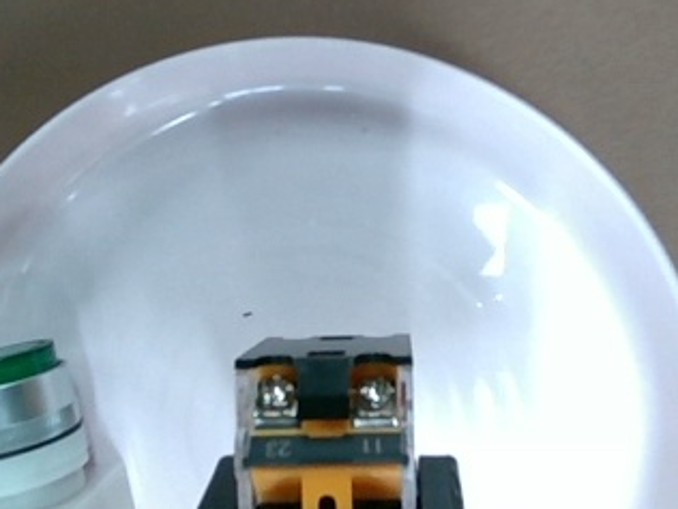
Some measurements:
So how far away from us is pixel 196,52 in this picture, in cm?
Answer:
About 17.7 cm
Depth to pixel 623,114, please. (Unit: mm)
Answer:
About 194 mm
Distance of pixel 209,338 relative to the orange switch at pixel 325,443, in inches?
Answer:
About 3.0 in
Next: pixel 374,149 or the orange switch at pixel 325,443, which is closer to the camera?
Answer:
The orange switch at pixel 325,443
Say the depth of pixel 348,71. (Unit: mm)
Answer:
About 180 mm
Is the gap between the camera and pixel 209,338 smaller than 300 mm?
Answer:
Yes
